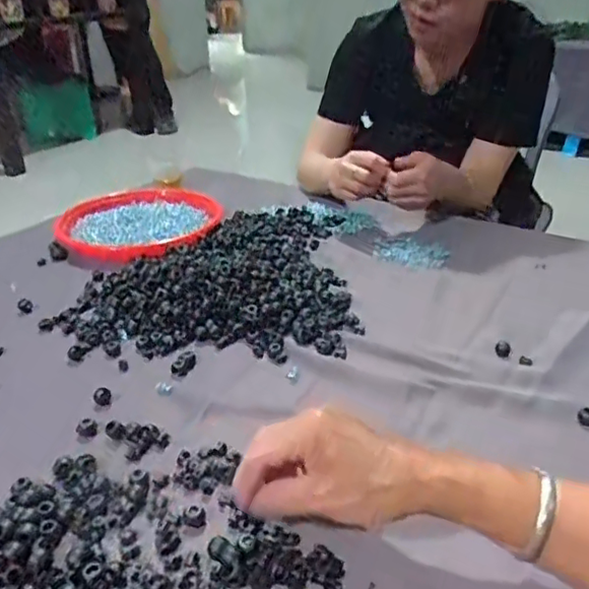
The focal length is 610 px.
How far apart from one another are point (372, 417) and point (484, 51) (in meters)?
0.603

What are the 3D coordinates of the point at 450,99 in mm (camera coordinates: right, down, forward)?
(272, -341, 1065)

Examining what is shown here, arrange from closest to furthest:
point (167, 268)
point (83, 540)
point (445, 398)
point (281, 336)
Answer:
point (83, 540) → point (445, 398) → point (281, 336) → point (167, 268)

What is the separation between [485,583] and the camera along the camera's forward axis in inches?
15.47

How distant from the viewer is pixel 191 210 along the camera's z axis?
90.9 cm

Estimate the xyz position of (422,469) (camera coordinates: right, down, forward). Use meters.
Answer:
(0.075, 0.103, 0.359)

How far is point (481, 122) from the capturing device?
114.3cm

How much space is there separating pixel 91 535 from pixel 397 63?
0.869 m

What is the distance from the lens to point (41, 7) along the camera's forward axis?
238.1 centimetres

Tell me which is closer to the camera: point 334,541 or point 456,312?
point 334,541

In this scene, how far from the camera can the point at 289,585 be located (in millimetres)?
393

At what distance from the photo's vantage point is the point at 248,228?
86.8cm

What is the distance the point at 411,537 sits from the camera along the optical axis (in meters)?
0.422

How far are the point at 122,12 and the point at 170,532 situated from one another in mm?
2581

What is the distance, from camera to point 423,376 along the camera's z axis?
573 millimetres

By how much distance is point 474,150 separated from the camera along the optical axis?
109.4 centimetres

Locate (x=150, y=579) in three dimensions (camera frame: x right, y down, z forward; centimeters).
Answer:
(-9.2, 18.3, 39.2)

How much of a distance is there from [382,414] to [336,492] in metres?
0.200

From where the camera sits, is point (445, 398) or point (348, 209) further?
point (348, 209)

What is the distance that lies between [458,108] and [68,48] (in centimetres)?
209.0

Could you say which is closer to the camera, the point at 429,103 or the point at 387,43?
the point at 387,43

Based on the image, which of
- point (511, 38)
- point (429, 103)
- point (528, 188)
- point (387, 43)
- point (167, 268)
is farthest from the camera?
point (528, 188)

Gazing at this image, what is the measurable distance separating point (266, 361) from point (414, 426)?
0.511ft
